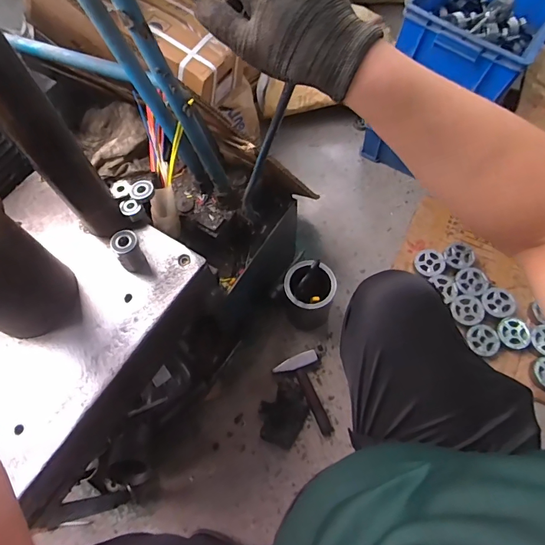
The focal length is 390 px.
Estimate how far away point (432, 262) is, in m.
1.05
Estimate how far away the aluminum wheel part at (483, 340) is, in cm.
97.4
